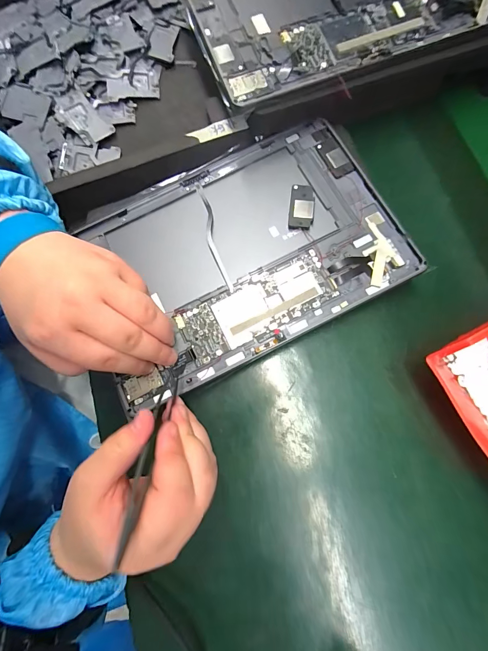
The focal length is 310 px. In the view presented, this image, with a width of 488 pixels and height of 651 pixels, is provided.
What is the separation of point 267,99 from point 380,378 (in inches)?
9.36

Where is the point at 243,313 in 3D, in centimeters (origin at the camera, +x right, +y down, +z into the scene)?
(0.0, -1.0, 24.7)

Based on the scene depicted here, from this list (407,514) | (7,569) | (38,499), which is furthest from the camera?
(38,499)

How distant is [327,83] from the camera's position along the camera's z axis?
24.3 cm

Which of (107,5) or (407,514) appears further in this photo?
(107,5)

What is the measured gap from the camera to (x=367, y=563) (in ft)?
0.725

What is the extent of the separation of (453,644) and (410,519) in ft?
0.252

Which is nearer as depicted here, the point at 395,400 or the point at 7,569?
the point at 7,569

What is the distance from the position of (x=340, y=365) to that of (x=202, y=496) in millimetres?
145

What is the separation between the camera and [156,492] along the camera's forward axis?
15.7cm

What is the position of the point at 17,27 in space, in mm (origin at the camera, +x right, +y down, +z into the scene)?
(-221, -291, 304)

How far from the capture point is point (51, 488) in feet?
1.007

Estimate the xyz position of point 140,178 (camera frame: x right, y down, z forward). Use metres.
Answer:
(-0.091, -0.129, 0.274)

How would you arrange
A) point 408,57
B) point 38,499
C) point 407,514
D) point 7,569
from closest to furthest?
1. point 7,569
2. point 407,514
3. point 408,57
4. point 38,499

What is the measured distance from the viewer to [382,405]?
0.247 m

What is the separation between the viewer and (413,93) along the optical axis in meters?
0.282

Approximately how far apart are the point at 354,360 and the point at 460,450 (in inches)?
3.89

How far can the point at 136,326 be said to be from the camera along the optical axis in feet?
0.657

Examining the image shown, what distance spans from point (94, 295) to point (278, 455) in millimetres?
177

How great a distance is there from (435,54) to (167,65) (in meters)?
0.242

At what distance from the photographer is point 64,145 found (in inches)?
11.33

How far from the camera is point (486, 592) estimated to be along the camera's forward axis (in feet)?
0.691

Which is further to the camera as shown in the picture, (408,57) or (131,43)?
(131,43)
